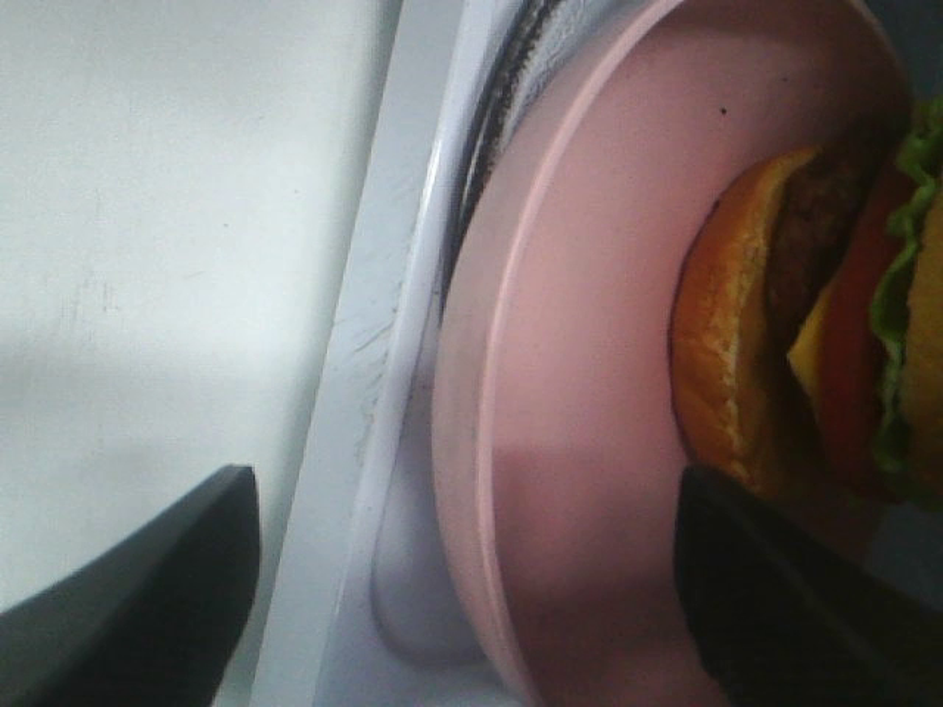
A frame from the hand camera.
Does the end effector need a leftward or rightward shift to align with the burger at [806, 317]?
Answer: Right
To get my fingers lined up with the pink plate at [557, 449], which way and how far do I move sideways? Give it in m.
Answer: Right: 0.023 metres
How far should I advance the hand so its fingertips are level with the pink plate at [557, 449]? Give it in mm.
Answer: 64 millimetres
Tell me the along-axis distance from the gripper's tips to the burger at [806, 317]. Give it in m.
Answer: 0.062 metres
